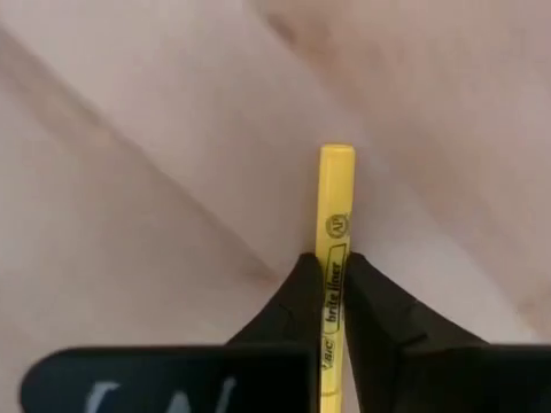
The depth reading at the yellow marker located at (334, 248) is 10.5 centimeters.
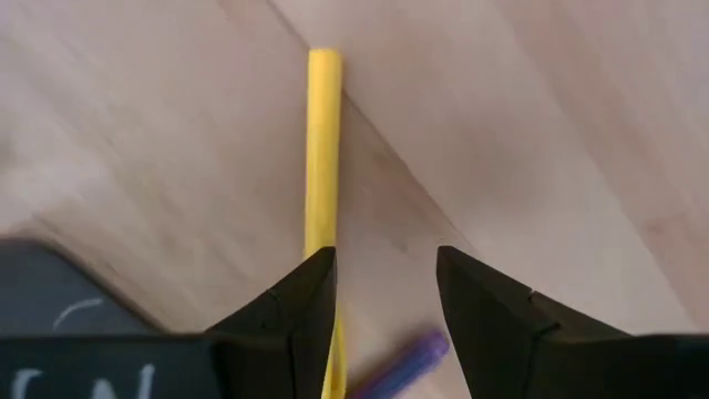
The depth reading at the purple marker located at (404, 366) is 13.5 centimeters.
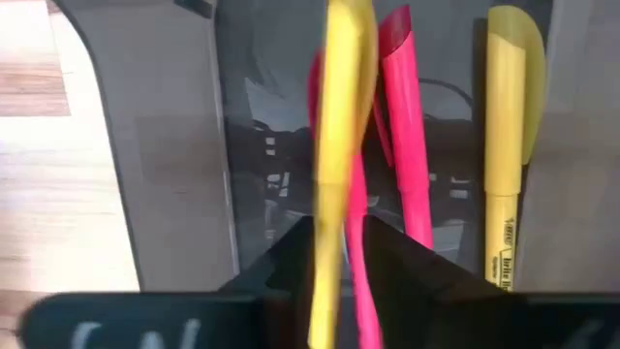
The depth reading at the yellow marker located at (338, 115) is 8.2 centimeters.
